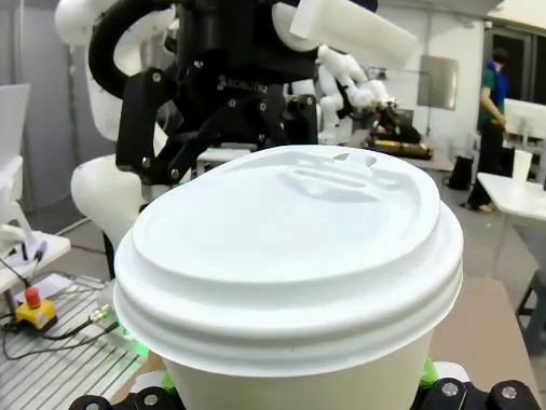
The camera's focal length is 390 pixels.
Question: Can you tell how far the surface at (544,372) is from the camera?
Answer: Approx. 1.599m.

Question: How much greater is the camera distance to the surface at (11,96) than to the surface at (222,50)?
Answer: Approx. 0.648m.

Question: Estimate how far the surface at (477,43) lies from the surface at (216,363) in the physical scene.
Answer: Approx. 6.638m.

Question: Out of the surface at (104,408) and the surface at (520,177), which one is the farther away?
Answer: The surface at (520,177).

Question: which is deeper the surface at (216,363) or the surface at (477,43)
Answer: The surface at (477,43).

